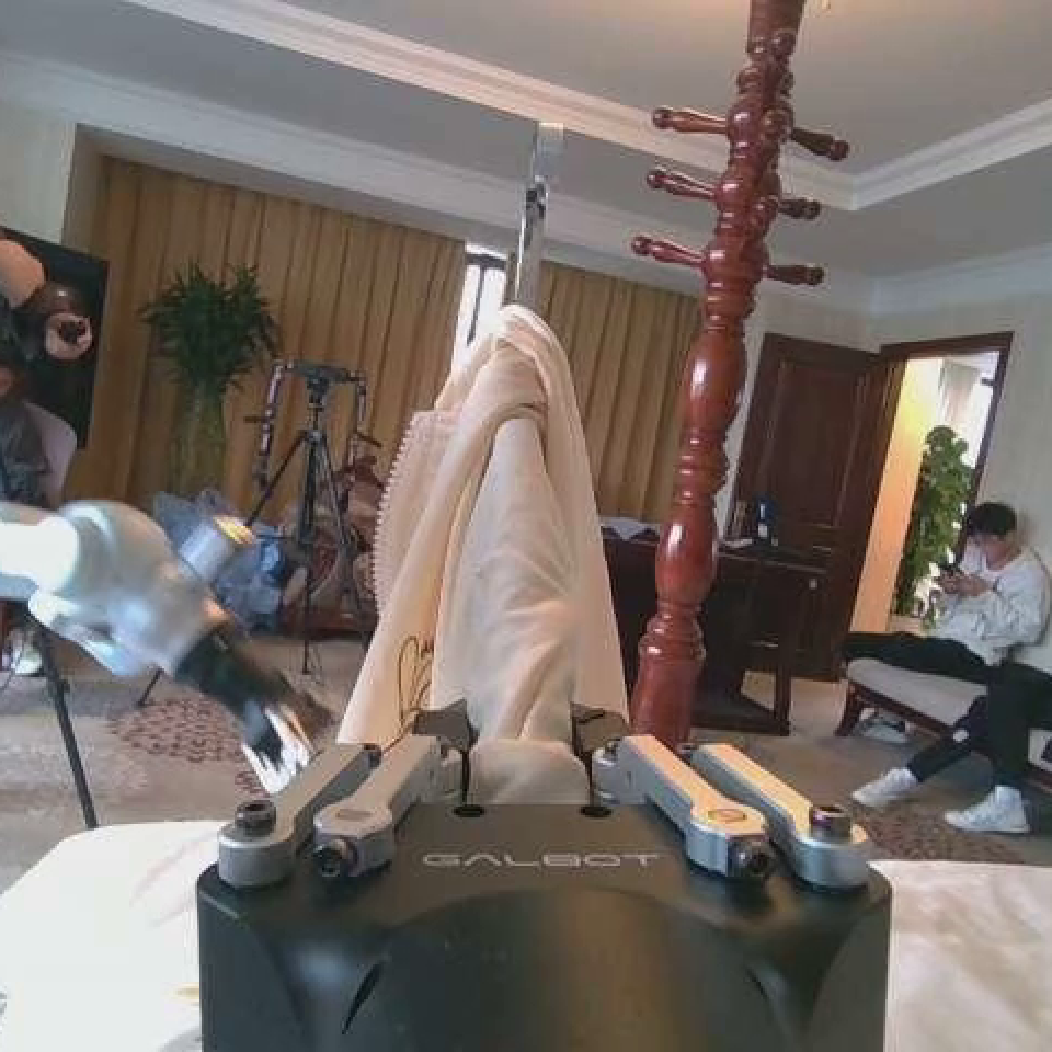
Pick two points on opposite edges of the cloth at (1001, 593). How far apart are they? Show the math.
Actual size ≈ 49.1 cm
Edges: (978, 653), (1017, 556)
Size in pixels = √((1017 - 978)² + (653 - 556)²) = 105 px
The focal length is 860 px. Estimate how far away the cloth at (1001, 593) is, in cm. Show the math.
Depth = focal length × actual size / size in pixels = 860 × 49.1 / 105 = 402.2 cm
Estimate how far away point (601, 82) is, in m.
3.517
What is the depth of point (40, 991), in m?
0.659
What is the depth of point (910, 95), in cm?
316.4
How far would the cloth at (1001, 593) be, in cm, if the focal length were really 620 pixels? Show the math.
Depth = focal length × actual size / size in pixels = 620 × 49.1 / 105 = 289.9 cm
